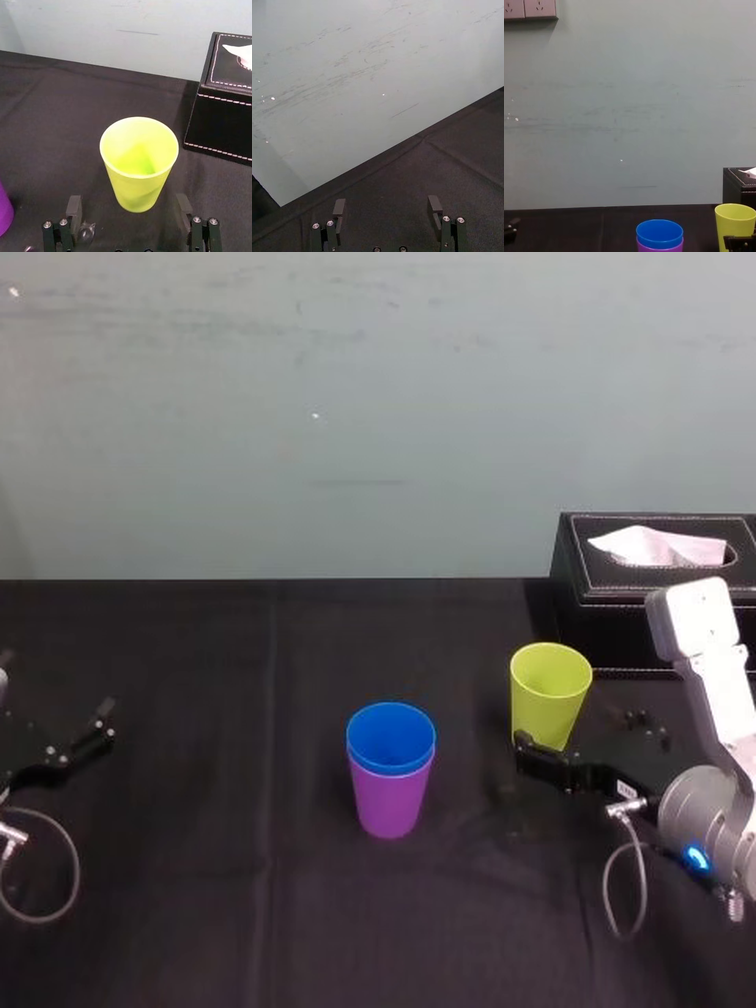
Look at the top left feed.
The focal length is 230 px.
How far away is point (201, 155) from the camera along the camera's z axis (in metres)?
0.282

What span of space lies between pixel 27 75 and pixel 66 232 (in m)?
0.344

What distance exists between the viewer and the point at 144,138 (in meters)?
0.219

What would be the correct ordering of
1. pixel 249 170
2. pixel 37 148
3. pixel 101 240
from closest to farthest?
pixel 101 240, pixel 249 170, pixel 37 148

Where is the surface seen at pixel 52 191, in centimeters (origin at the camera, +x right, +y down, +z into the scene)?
(-8.1, 7.3, 24.8)

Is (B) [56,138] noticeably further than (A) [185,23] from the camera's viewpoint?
No

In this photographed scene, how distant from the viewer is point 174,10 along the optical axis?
56.5cm

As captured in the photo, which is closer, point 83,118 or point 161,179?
point 161,179

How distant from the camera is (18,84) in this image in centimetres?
39.1

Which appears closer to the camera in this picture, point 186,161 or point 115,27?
point 186,161

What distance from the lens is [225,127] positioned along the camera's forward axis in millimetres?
245

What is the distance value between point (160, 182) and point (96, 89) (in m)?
0.231

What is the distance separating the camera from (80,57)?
0.760 m

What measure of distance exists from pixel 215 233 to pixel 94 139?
0.625 feet

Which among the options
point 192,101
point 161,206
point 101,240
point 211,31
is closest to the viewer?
point 101,240

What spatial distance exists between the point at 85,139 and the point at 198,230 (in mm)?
191

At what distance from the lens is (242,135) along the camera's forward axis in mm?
244

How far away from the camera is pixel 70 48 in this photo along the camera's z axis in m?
0.748

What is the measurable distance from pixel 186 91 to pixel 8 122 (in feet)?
0.904

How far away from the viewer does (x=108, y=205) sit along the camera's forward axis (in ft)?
0.779

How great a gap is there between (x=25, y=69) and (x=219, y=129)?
35.6cm

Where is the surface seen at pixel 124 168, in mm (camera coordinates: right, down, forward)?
(-2, 45, 243)

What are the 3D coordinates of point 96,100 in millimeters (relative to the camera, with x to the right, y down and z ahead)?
(-47, -41, 359)
